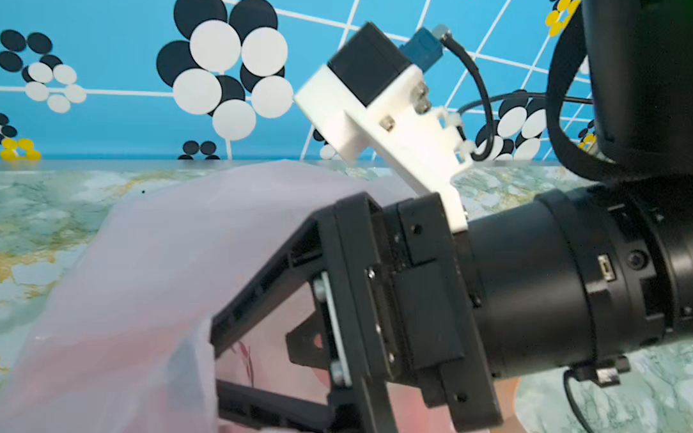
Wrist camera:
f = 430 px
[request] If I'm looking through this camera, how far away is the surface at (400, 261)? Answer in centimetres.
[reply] About 12.7 cm.
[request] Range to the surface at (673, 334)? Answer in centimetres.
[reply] About 13.0 cm.
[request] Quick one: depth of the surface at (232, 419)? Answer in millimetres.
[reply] About 130 mm.
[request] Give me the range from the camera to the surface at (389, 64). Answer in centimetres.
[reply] About 17.2 cm.
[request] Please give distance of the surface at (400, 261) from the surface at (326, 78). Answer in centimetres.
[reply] About 8.7 cm.
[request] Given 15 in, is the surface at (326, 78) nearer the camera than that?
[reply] Yep.
